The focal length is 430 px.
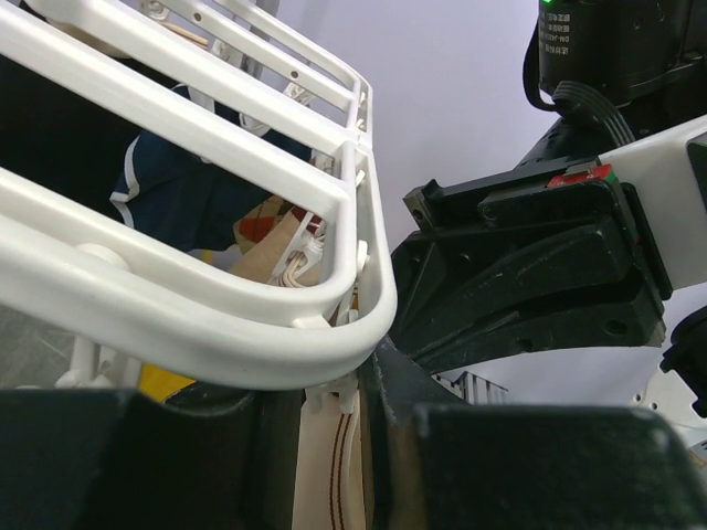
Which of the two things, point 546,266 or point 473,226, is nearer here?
point 546,266

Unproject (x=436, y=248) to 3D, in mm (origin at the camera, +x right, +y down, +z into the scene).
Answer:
(38, -8, 192)

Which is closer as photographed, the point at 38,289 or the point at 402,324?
the point at 38,289

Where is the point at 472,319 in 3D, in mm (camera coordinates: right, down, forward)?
(46, 20, 164)

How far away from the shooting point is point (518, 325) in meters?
0.161

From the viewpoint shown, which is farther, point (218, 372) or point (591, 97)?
point (591, 97)

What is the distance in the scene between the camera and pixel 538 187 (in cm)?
15.3

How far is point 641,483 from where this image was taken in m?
0.037

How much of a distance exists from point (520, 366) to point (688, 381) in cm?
41.1

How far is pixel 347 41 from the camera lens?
559 mm

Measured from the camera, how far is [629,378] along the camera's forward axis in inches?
29.95

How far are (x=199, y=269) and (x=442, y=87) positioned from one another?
557 millimetres

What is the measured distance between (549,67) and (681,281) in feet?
0.357

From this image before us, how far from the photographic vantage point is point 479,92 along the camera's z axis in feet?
1.853

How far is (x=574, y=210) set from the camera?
0.143 meters

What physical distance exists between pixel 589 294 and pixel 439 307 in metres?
0.053

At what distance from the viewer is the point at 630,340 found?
14.8 centimetres
